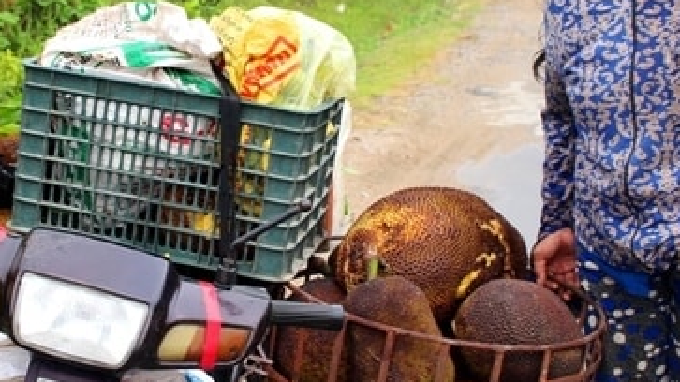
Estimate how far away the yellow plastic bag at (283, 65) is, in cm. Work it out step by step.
Edge pixels: (214, 34), (356, 58)
Actual size ≈ 27.2 cm
Apparent size = √((356 - 214)² + (58 - 34)²) = 144 px
Focal length ≈ 1200 px
Depth = focal length × actual size / apparent size = 1200 × 27.2 / 144 = 226.7 cm
